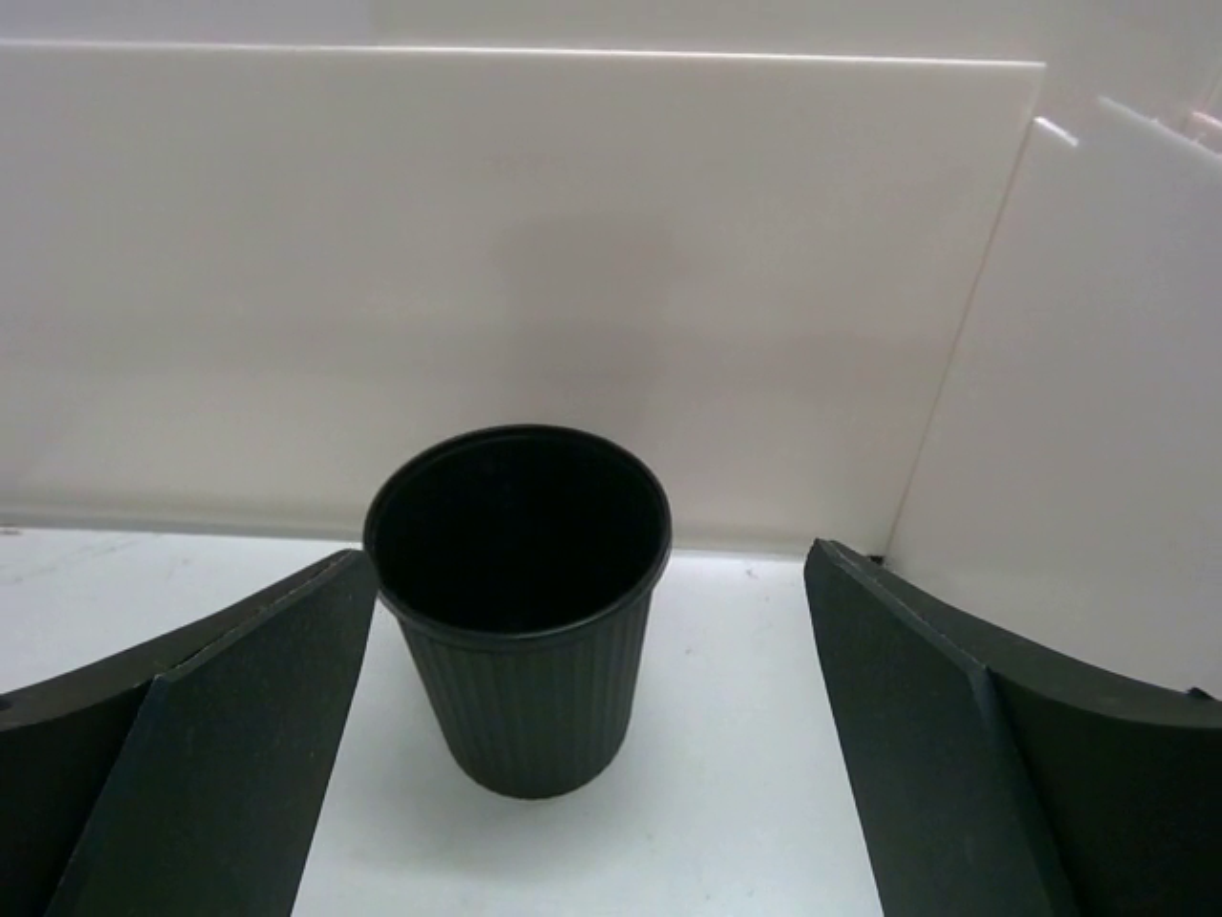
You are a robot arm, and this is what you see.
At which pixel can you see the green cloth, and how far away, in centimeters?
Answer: No green cloth in this image
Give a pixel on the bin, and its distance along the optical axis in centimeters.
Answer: column 520, row 669, 52cm
